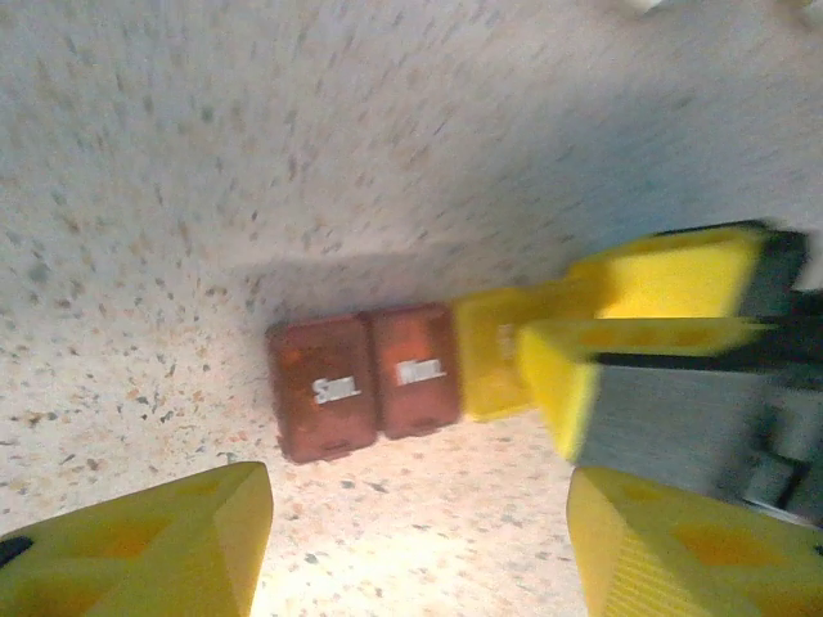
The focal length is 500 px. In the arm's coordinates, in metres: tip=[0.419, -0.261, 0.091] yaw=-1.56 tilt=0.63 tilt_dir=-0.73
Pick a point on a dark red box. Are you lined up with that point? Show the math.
Dark red box: pixel (364, 386)
Where the gripper would land if lowered straight down: (334, 424)
Gap right in the picture ≈ 0.009 m
Gap up in the picture ≈ 0.011 m
Picture right, in the arm's axes = (cos(yaw), sin(yaw)) = (cos(-1.56), sin(-1.56)) = (0.011, -1.000)
Picture up, in the arm's axes = (-sin(yaw), cos(yaw)) = (1.000, 0.011)
Move = gap right * picture right + gap up * picture up = 0.009 * (0.011, -1.000) + 0.011 * (1.000, 0.011) = (0.011, -0.009) m
New position = tip + move = (0.419, -0.261) + (0.011, -0.009) = (0.430, -0.270) m
Distance to move = sqrt(0.011^2 + (-0.009)^2) = 0.014 m
Lined up (within 0.02 m)? 0.014 < 0.02, so yes
